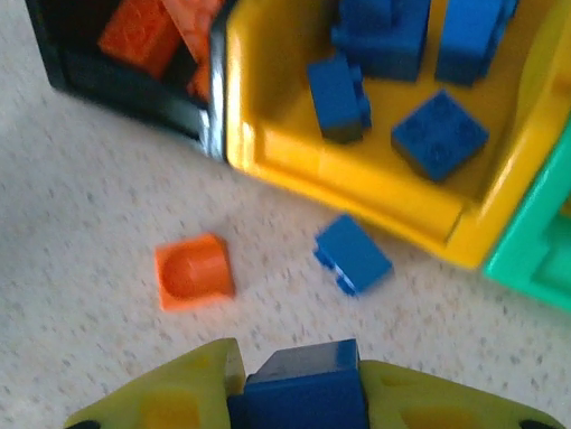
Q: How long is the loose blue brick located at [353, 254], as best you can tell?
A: approx. 0.033 meters
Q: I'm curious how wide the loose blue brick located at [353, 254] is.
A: approx. 0.021 meters
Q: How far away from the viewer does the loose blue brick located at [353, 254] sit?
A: approx. 0.185 meters
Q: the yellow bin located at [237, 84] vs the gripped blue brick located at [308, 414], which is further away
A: the yellow bin
